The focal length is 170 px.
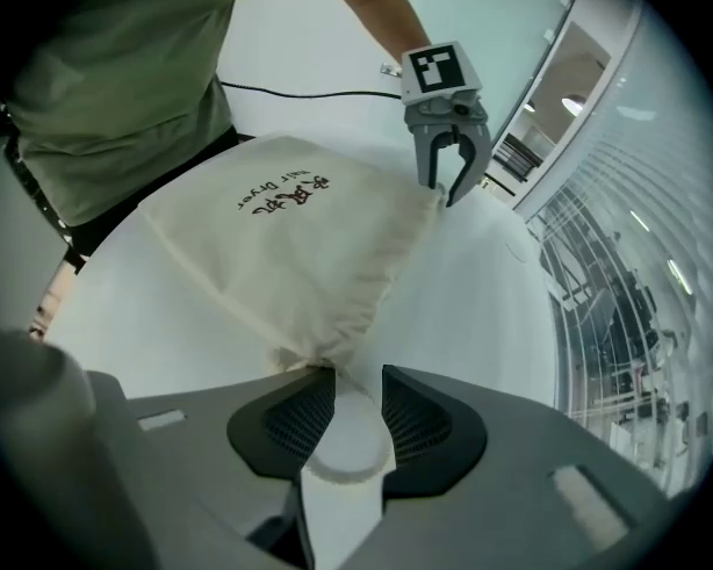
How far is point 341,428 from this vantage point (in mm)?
95

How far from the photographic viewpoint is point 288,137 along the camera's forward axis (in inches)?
9.74

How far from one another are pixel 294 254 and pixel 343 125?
410 millimetres

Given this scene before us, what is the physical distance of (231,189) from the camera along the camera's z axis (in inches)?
6.34

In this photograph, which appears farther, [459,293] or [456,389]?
[459,293]

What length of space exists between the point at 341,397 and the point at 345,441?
30 millimetres

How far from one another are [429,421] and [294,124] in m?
0.50

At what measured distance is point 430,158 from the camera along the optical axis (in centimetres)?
18.7

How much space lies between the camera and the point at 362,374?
0.11 meters

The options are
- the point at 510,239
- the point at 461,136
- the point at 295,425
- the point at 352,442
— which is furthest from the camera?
the point at 510,239

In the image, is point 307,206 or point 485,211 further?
point 485,211

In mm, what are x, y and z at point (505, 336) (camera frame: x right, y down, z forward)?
(160, 55, 151)

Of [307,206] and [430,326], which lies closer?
[430,326]

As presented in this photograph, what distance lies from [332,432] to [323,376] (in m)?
0.04

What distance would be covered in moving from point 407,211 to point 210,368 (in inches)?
9.27

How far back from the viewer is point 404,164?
28.2cm

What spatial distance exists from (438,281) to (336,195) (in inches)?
5.60

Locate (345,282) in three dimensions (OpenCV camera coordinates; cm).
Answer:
(-0.9, -0.2, 13.6)

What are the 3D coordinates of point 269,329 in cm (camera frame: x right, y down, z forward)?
(-5.9, 3.0, 11.0)

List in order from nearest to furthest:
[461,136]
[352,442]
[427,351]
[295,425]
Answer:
[295,425] < [352,442] < [427,351] < [461,136]

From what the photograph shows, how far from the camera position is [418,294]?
0.495 ft

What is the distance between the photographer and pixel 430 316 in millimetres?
144

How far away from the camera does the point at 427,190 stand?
217mm
